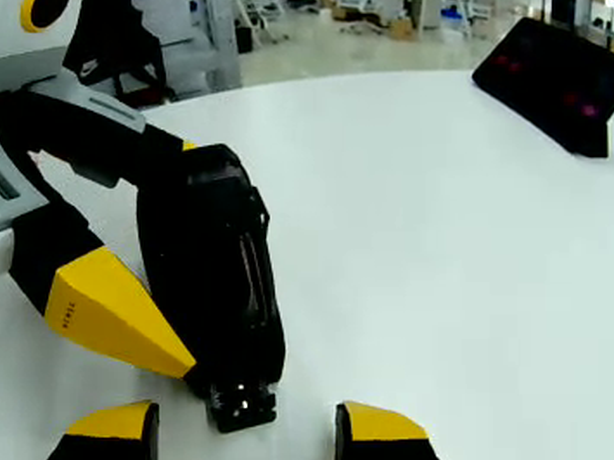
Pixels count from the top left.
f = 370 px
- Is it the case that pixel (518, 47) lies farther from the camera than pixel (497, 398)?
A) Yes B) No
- A)
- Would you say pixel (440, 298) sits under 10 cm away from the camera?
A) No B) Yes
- A)
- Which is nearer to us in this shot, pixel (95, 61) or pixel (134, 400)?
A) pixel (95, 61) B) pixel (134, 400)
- B)
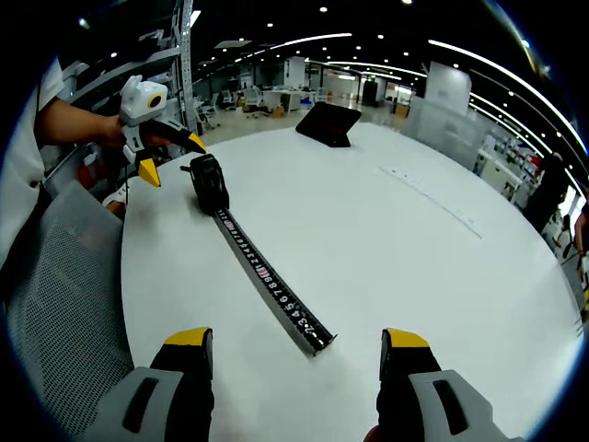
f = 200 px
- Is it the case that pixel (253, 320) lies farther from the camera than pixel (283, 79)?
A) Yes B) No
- B)
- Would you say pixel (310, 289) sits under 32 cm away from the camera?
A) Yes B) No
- A)
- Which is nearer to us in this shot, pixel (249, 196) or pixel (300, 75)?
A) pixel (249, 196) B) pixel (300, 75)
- A)
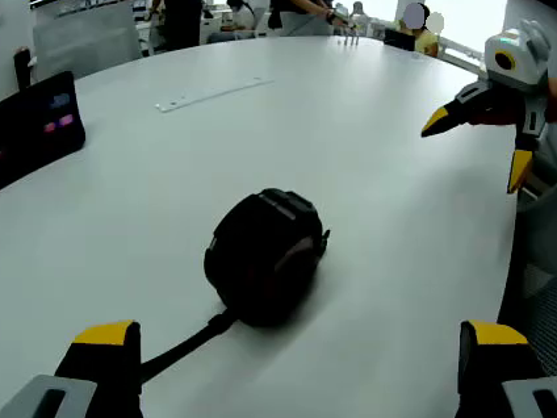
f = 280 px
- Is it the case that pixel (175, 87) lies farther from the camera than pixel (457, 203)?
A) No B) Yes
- B)
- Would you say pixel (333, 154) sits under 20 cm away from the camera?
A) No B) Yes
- A)
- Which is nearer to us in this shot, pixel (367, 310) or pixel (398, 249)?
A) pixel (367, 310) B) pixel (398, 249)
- A)
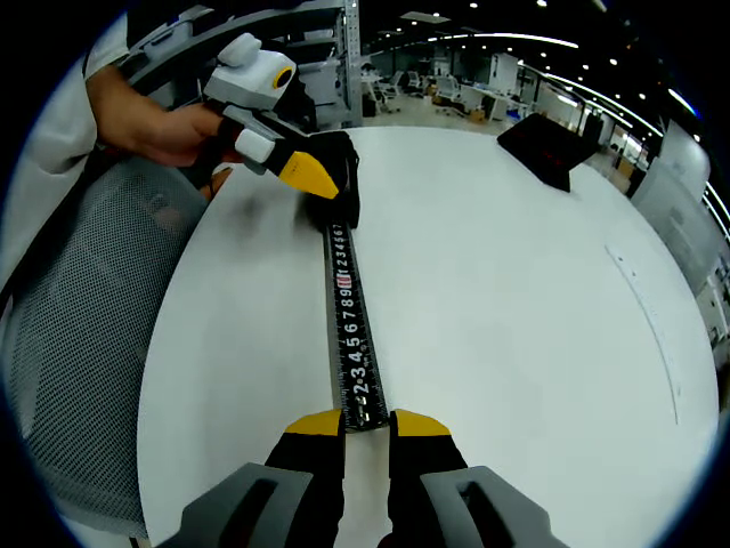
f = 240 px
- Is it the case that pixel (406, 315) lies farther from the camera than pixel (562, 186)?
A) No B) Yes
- A)
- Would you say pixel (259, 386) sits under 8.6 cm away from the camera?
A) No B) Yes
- A)
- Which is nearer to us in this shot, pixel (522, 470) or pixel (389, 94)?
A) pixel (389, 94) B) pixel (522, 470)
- B)
